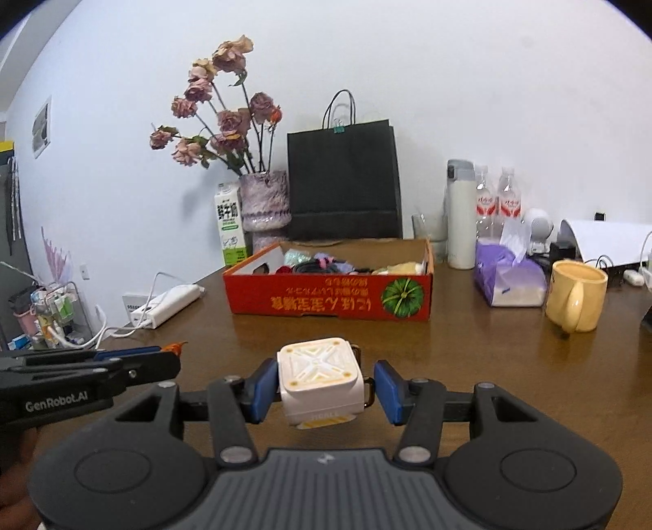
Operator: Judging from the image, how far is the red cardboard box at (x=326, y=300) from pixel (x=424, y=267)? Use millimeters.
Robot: roughly 188mm
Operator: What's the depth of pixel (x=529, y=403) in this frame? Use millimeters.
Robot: roughly 228mm
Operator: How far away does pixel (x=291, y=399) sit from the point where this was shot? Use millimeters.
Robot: roughly 124mm
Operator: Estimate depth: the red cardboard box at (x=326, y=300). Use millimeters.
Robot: roughly 432mm
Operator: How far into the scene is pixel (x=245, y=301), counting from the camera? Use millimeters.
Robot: roughly 474mm
